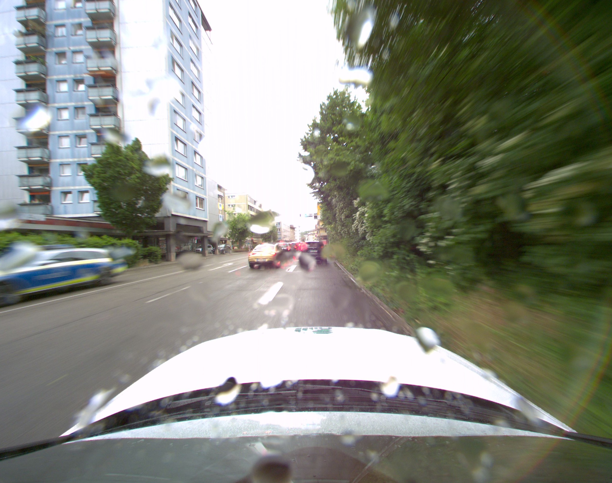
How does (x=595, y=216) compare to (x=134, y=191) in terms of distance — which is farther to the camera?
(x=134, y=191)

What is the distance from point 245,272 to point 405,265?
8.20 metres

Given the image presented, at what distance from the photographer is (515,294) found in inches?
120

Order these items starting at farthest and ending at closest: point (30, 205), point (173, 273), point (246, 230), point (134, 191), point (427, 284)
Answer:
point (246, 230), point (30, 205), point (134, 191), point (173, 273), point (427, 284)

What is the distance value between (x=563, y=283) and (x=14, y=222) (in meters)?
24.3

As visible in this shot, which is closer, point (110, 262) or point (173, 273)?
point (110, 262)

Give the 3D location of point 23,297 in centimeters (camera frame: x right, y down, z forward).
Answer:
(-808, 159, 646)

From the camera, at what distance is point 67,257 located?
7.60 metres

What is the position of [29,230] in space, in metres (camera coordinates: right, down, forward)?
(-16.41, -0.58, 13.38)

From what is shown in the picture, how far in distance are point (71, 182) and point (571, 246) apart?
111 ft

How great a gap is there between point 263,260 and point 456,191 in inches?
429

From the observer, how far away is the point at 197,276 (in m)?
10.8

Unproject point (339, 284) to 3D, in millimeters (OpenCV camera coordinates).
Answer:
(1054, 1554, 8186)

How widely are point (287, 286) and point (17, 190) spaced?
33364 mm

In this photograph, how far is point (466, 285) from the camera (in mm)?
3628

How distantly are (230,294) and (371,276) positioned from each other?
4163mm

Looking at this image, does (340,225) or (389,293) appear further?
(340,225)

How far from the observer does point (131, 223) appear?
62.4ft

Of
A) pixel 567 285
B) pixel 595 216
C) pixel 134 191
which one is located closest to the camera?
pixel 595 216

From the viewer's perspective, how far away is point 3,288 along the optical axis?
240 inches

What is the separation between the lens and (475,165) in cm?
249

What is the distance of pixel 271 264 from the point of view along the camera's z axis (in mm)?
12949

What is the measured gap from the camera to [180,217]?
964 inches
